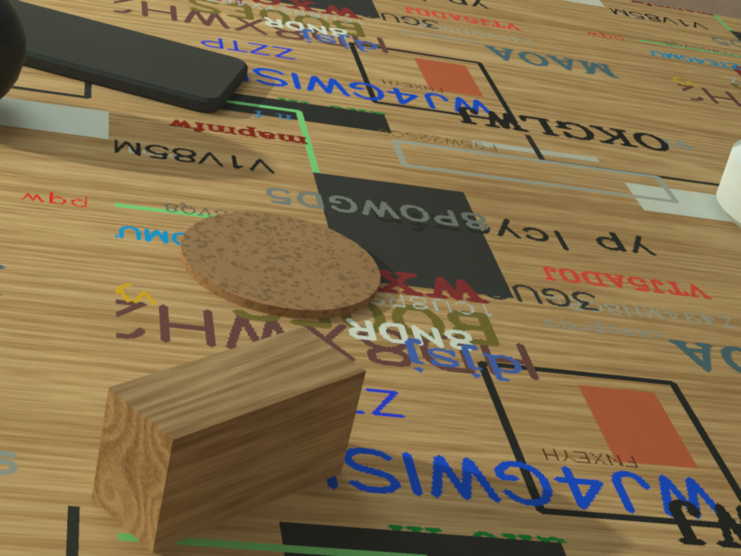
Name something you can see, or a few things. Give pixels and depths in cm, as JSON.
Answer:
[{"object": "block", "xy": [225, 435], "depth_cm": 45.0}]

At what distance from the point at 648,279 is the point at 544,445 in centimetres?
17.6

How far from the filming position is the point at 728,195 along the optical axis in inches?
31.13

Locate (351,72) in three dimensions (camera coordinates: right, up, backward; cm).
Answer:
(-1.1, 12.1, -87.3)

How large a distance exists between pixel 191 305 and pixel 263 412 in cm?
13.9

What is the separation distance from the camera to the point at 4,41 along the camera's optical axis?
0.673 meters

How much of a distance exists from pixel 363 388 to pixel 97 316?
10.5 centimetres

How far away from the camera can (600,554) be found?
0.500m

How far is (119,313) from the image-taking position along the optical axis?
0.572 m

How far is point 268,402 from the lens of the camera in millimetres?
460

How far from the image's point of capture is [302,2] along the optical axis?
3.192 feet

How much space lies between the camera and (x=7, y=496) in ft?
1.509

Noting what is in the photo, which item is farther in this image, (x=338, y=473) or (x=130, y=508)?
(x=338, y=473)

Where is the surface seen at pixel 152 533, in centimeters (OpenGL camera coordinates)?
(-6.6, -7.7, -44.9)

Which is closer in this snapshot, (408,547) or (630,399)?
(408,547)

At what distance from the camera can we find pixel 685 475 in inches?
21.86

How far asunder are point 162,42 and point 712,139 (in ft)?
1.107

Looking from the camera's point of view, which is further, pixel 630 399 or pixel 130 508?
pixel 630 399
